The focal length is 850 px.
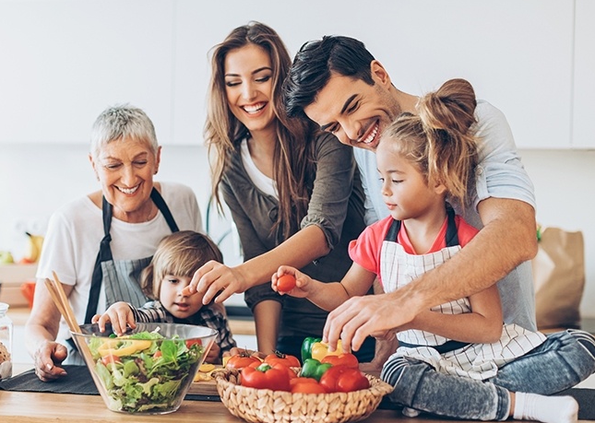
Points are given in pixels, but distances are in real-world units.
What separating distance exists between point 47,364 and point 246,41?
87 centimetres

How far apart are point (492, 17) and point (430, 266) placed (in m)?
1.77

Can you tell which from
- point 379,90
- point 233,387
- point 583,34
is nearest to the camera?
point 233,387

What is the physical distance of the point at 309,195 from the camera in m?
2.11

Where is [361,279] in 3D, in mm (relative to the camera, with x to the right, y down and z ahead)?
(128, 138, 1721)

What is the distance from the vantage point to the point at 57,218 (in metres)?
2.08

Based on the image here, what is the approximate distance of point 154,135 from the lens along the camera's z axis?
2.06 m

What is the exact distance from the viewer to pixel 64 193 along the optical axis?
148 inches

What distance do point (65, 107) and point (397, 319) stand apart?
7.57ft

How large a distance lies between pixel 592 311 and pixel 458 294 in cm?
221

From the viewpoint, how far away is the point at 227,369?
1464 millimetres

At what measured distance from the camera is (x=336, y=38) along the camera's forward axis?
1769 millimetres

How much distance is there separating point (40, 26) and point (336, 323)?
2.40 m

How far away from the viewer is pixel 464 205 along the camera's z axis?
1.61 m

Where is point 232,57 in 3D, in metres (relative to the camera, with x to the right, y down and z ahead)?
(-0.15, -0.36, 2.01)

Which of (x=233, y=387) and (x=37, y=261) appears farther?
(x=37, y=261)

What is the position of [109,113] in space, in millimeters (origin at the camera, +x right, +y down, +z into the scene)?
(-449, -233, 2031)

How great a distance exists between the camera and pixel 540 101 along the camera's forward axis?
3.06 metres

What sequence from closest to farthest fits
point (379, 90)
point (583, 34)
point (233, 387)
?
point (233, 387) < point (379, 90) < point (583, 34)

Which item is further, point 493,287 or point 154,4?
point 154,4

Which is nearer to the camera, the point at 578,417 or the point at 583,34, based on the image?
the point at 578,417

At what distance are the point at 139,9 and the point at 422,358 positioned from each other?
7.15 feet

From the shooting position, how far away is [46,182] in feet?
12.4
